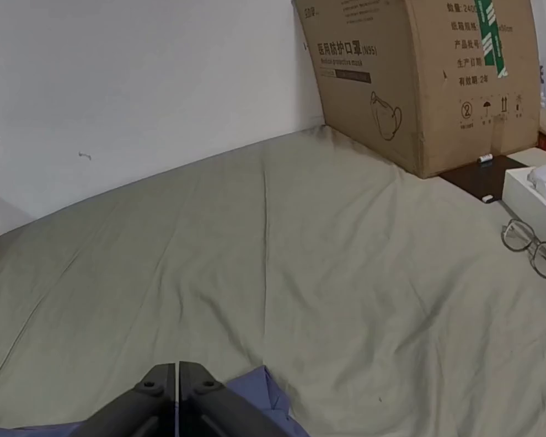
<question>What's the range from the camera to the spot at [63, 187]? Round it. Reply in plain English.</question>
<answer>Looks like 104 cm.</answer>
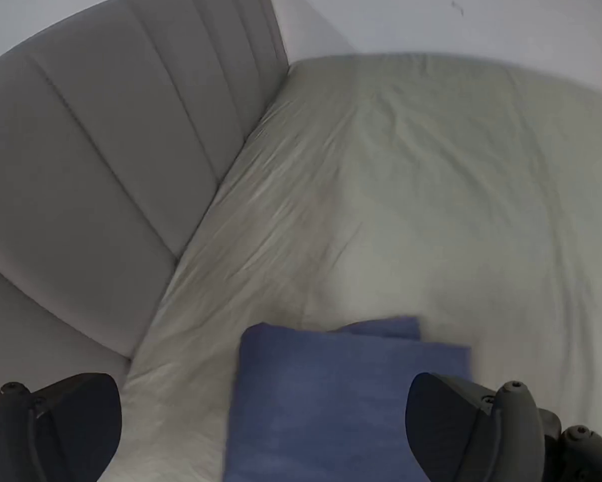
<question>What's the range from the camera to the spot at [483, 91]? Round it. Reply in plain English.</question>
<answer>Looks like 56 cm.</answer>
